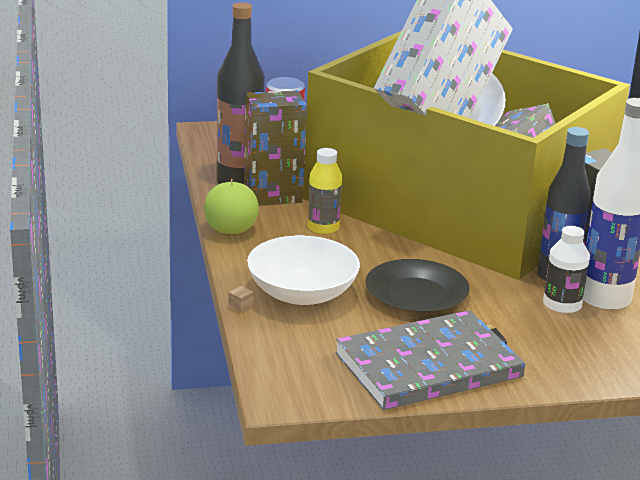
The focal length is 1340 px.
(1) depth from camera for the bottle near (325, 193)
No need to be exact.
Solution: 2.0 meters
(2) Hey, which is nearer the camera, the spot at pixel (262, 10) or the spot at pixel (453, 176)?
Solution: the spot at pixel (453, 176)
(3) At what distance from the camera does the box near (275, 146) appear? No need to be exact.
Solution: 2.1 meters
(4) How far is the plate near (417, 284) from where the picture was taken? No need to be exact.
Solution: 1.9 meters
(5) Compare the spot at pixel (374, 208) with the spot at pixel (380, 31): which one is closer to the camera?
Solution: the spot at pixel (374, 208)
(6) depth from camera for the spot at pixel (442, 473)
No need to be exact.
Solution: 2.5 meters
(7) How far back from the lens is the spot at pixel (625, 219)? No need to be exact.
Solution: 1.8 meters
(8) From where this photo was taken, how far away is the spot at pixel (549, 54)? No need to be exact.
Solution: 2.5 meters
